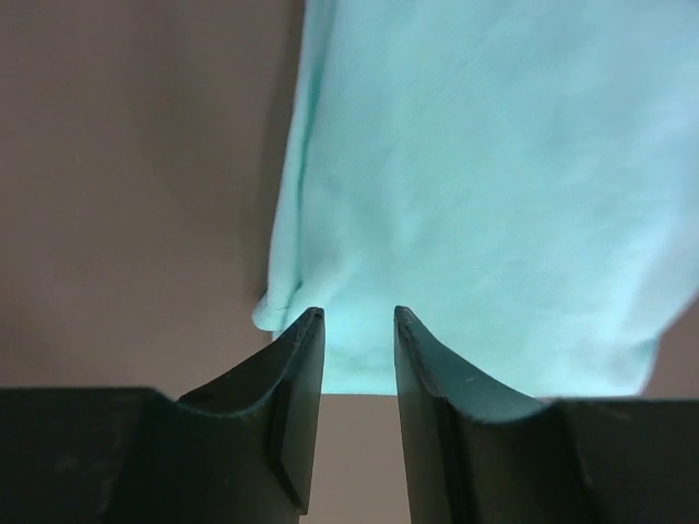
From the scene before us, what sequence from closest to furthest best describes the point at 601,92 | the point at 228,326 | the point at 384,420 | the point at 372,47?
1. the point at 372,47
2. the point at 601,92
3. the point at 228,326
4. the point at 384,420

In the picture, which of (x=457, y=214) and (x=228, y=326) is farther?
(x=228, y=326)

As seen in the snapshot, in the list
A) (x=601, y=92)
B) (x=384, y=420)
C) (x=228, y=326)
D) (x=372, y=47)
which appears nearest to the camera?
(x=372, y=47)

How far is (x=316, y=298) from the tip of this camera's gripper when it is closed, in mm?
34

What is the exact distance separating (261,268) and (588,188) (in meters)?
0.145

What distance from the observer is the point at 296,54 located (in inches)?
6.34

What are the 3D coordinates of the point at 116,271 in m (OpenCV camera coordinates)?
(-0.099, 0.004, 0.176)

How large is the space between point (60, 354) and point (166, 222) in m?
0.077

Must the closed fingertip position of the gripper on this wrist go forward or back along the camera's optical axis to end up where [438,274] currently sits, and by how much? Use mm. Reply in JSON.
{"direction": "forward", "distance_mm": 31}

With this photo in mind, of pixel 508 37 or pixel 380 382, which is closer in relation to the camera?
pixel 508 37

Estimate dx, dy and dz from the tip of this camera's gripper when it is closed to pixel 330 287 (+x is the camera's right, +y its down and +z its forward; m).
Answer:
(-0.011, -0.009, 0.029)

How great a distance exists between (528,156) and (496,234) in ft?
0.106

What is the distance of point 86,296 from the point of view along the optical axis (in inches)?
6.97

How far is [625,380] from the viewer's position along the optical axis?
0.251 metres

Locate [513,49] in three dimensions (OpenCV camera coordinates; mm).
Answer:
(56, -75, 149)

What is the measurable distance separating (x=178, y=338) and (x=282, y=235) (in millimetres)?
75

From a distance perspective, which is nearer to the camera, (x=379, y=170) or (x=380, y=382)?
(x=379, y=170)

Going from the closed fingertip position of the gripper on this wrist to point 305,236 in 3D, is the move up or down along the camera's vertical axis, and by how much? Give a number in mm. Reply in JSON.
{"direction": "up", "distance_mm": 29}

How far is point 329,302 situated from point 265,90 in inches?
3.49

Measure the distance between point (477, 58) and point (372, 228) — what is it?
71 mm

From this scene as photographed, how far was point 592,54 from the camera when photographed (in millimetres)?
159

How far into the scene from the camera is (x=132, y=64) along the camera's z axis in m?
0.149

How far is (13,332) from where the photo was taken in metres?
0.175

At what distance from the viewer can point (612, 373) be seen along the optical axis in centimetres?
24.2

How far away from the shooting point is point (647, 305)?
22.1 cm

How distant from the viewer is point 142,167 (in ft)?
0.535

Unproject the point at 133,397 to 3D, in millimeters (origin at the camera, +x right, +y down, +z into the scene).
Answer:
(-18, 11, 34)
